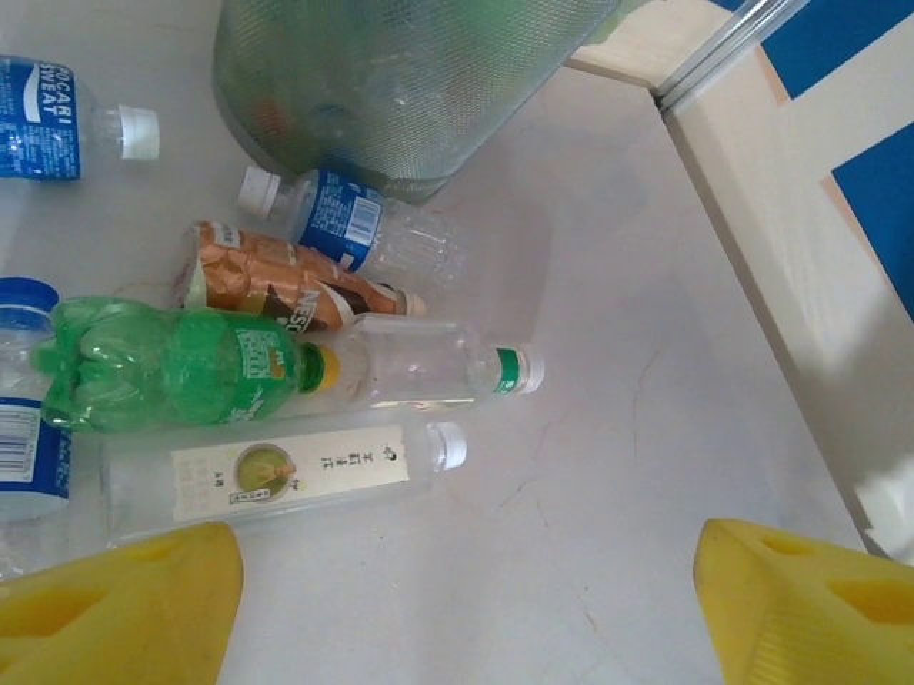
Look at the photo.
After turning the image 90 degrees counterclockwise, is the green cap at <509, 371> above or below the brown-label bottle at <279, 278>?
(A) below (B) above
=> B
If the blue-label bottle at <357, 221> were moved slightly rightward in the frame, would it get farther from the green cap at <509, 371> in the image?
(A) no (B) yes
=> A
If this photo were turned upside down, which would then appear lower in it: the blue-label bottle at <357, 221> or the white cap at <452, 445>?
(A) the blue-label bottle (B) the white cap
=> A
When the brown-label bottle at <279, 278> is dragged toward the photo's centre, which side of it trails, left or right?
(A) left (B) right
=> A
